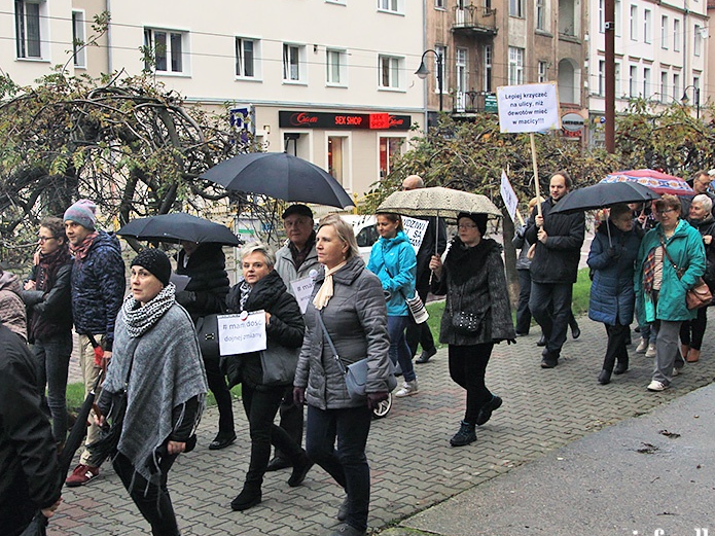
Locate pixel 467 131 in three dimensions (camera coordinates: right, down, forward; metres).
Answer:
(1.58, -1.97, 14.03)

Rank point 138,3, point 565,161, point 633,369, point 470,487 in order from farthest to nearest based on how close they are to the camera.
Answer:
point 138,3 > point 565,161 > point 633,369 > point 470,487

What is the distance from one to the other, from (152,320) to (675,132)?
1393cm

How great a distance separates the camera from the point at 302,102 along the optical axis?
36505 mm

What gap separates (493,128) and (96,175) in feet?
22.9

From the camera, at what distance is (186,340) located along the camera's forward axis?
489 centimetres

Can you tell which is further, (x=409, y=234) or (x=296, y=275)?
(x=409, y=234)

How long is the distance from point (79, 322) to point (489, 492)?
2.96m

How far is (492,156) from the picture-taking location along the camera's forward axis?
1332 cm

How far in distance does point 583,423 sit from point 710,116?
12.5 metres

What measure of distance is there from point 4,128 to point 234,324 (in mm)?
3619

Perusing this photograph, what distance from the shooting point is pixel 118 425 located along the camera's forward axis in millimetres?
4866

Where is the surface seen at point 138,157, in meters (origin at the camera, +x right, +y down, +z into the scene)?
(-1.88, -0.95, 8.30)

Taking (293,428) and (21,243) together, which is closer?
(293,428)

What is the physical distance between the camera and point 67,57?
27.9m

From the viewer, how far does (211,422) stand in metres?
8.09

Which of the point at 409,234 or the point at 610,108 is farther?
the point at 610,108

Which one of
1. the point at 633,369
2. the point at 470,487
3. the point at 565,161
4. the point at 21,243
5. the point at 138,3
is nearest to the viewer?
the point at 470,487

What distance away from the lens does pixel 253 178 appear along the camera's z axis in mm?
6760

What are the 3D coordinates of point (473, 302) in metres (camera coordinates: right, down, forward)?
(0.86, 0.26, 7.20)

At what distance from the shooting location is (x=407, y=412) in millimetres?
8383

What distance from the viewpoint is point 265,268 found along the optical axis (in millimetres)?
6089

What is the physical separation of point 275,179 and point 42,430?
3073 millimetres
